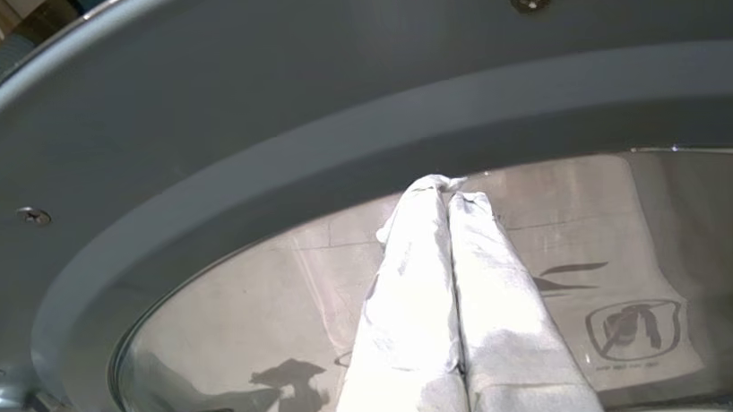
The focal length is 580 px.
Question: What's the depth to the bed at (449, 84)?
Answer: bed not found

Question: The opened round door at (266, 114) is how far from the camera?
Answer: 15.4 cm

